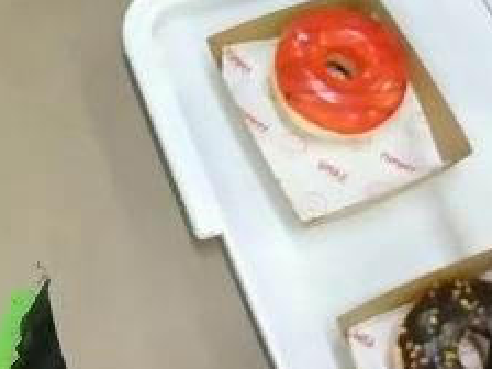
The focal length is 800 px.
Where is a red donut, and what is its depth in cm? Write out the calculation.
Pixel: (341, 66)
Edge pixels: (275, 73), (407, 73)
Span in the image = 407 − 275 = 132 px
Physical span ≈ 8.6 cm
Depth = focal length × physical span / span in the image = 800 × 8.6 / 132 = 52.1 cm
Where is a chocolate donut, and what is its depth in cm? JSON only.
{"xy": [444, 332], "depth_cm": 43.7}
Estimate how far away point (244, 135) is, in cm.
50.9
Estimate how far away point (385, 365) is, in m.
0.44
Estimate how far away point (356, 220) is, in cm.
49.6
